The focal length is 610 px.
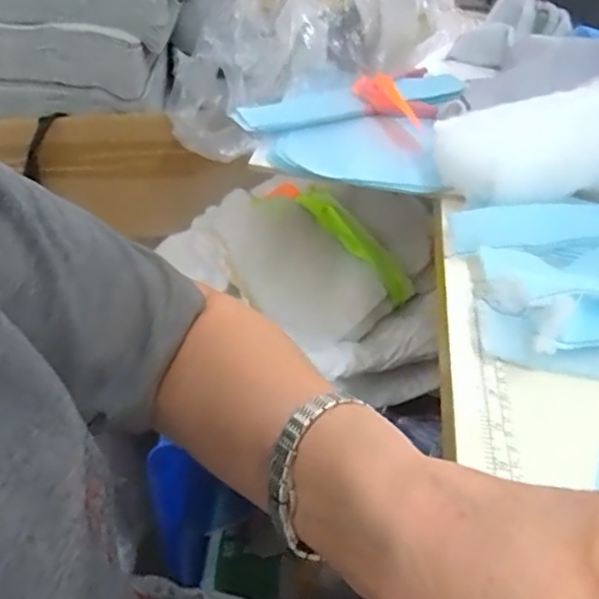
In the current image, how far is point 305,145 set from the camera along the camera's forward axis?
23.14 inches

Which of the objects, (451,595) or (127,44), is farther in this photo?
(127,44)

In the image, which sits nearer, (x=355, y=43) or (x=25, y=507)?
(x=25, y=507)

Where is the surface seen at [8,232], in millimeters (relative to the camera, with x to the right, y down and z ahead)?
(-108, -26, 238)

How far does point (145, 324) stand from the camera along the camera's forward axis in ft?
0.96

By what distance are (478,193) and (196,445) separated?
33.7 centimetres

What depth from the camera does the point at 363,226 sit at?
72.5 cm

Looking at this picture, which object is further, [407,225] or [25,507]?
[407,225]

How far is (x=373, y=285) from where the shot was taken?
0.70m

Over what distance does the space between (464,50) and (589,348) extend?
49.9cm

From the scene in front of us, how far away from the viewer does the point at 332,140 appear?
23.64 inches

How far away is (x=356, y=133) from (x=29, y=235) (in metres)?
0.43

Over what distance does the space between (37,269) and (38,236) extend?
1.3 centimetres

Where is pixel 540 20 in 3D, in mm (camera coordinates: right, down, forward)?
(314, -363, 741)

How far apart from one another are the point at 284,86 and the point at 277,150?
0.14 meters

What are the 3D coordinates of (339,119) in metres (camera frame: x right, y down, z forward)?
(0.043, -0.190, 0.626)

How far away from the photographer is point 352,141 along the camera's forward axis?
0.60 meters

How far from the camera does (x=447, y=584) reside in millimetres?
161

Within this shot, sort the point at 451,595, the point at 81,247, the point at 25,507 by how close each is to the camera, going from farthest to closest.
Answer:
the point at 81,247 > the point at 25,507 > the point at 451,595

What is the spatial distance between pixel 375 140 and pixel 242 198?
0.768ft

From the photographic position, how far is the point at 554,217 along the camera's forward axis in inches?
19.45

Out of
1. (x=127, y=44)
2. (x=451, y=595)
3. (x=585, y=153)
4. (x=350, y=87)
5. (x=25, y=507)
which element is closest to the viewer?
(x=451, y=595)

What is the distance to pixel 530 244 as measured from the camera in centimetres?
49.0
